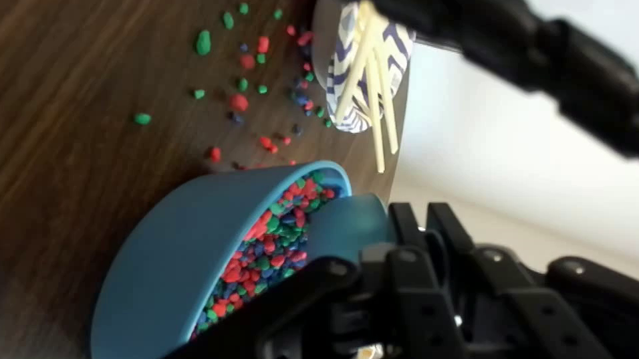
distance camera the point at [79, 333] 21.8 centimeters.
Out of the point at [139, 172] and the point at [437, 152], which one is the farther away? The point at [437, 152].
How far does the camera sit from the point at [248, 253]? 27.2 centimeters.
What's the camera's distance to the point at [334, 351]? 12.2 centimeters.
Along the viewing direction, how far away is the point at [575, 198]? 176.3 centimeters.
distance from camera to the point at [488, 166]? 186.5 centimeters.
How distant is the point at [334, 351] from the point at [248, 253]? 15.6 centimeters.
